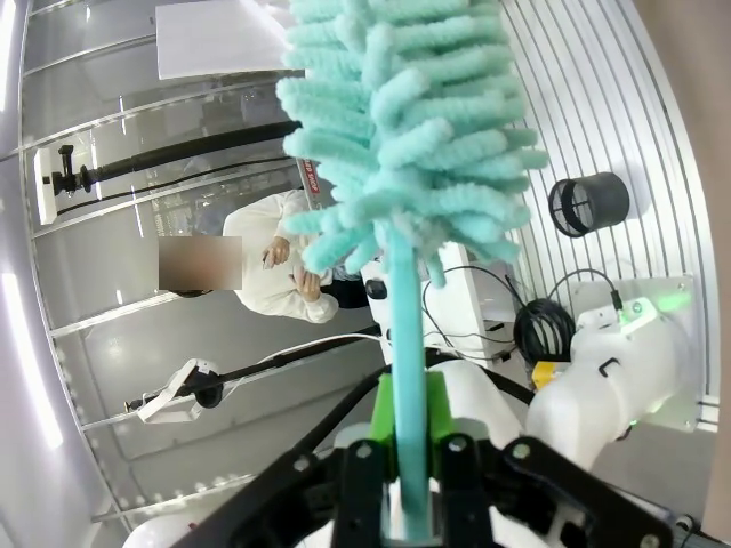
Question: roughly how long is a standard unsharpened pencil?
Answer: A standard new pencil is about 19 cm (7.5 inches) long.

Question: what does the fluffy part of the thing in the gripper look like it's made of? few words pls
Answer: soft microfiber or chenille

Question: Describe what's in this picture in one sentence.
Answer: A robot gripper holds up a fluffy teal duster in a workspace with a white robot arm, a ribbed metal surface, cables, and a person in a white top standing in the background.

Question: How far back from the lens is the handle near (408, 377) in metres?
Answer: 0.12 m

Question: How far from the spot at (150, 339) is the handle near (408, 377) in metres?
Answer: 2.50 m

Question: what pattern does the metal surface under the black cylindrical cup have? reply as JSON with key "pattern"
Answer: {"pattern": "parallel lines"}

